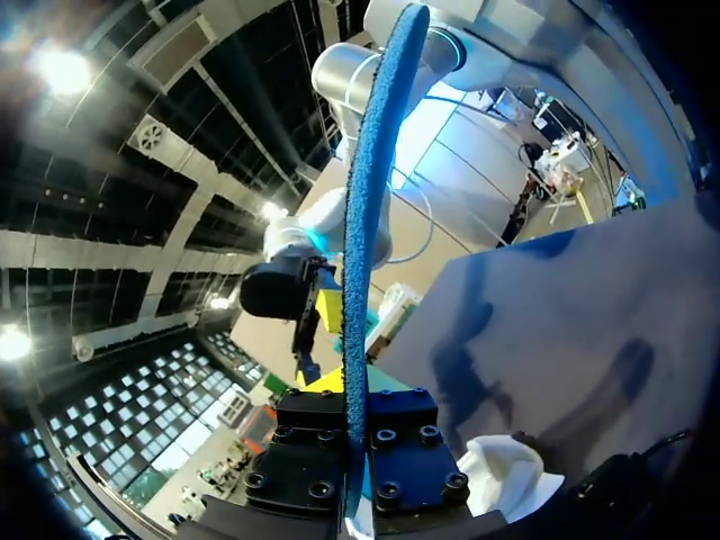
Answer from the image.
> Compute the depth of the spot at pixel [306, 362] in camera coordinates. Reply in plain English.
0.8 ft, roughly.
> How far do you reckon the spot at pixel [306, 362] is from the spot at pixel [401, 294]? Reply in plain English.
4.9 ft
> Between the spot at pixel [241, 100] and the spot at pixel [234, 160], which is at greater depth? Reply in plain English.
I'd go with the spot at pixel [234, 160].
